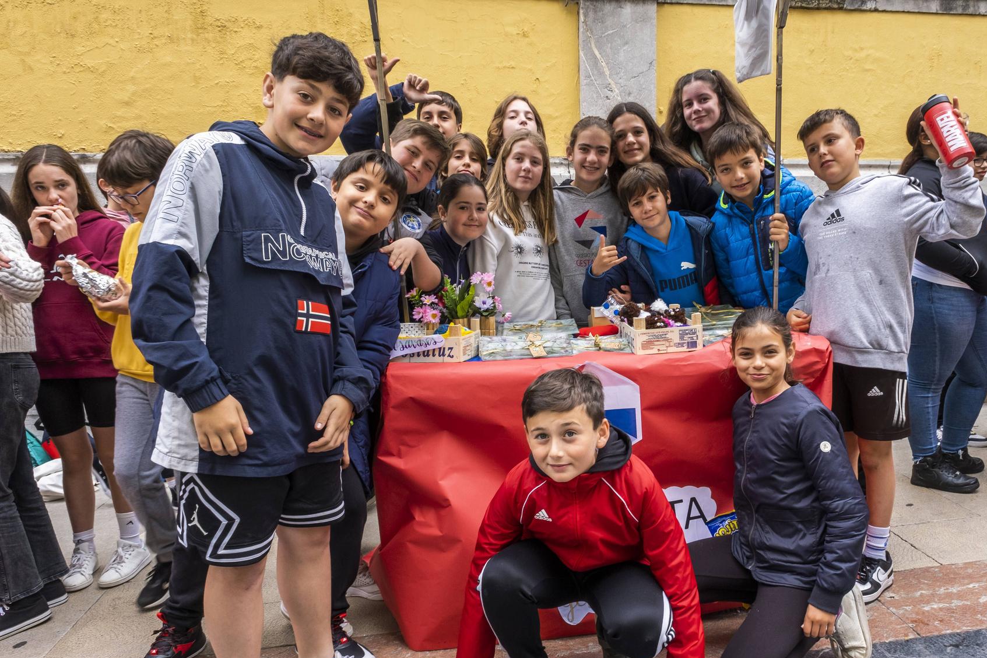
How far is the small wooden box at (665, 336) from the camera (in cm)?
264.1
